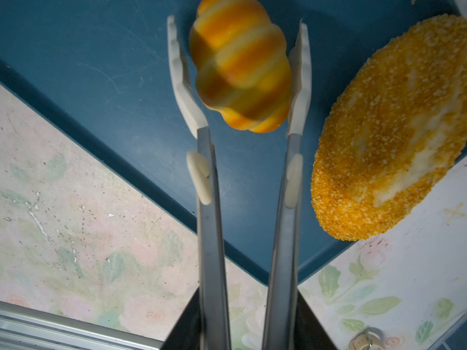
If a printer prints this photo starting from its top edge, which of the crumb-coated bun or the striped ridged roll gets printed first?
the striped ridged roll
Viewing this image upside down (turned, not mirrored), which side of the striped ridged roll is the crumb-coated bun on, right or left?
left
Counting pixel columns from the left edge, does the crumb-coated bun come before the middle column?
no
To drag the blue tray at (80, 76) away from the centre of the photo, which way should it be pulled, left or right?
left
